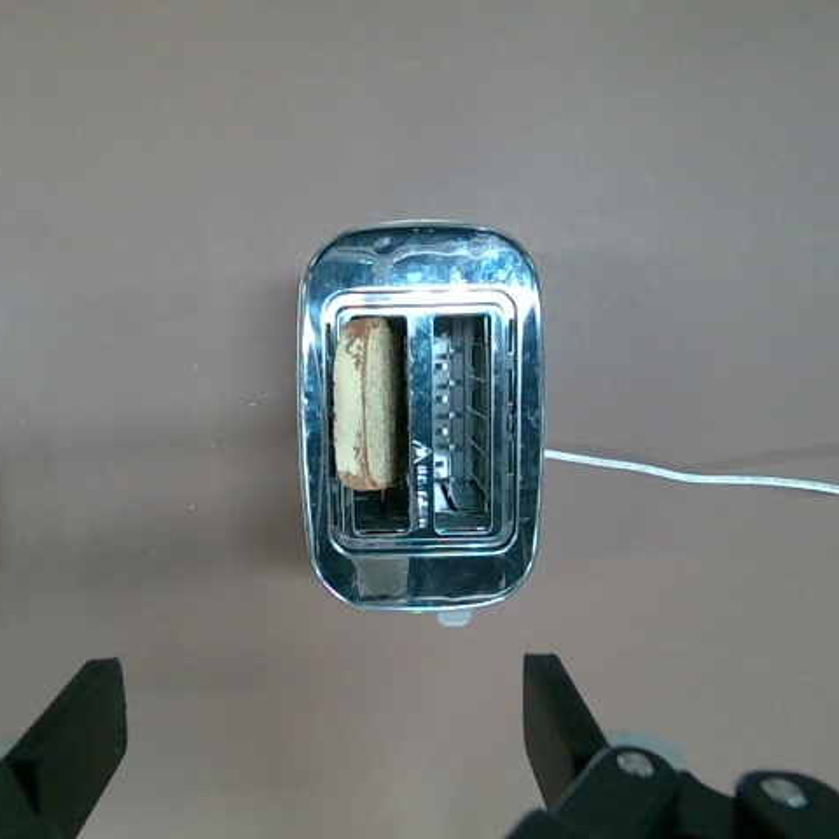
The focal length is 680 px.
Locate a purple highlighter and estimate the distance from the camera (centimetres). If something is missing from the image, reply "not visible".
not visible

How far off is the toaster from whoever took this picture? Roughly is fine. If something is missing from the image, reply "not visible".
41 cm

